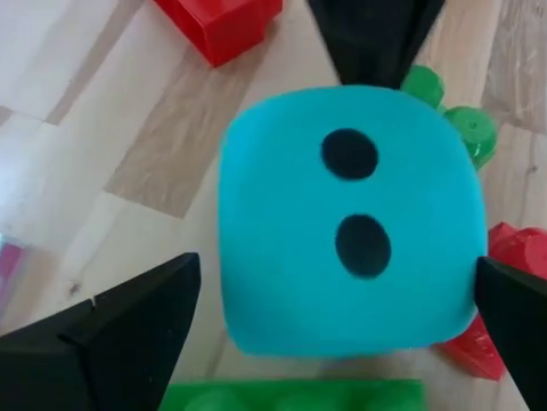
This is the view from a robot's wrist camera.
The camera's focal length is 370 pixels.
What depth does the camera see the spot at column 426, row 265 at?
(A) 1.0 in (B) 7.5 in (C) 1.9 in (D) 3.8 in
D
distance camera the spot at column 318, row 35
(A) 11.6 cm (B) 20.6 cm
B
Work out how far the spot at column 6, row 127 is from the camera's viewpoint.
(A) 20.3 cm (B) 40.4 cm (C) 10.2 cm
A
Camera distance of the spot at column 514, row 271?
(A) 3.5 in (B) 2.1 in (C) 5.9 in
A
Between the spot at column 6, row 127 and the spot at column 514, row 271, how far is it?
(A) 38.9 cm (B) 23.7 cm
B
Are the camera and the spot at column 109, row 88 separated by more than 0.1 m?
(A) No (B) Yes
B
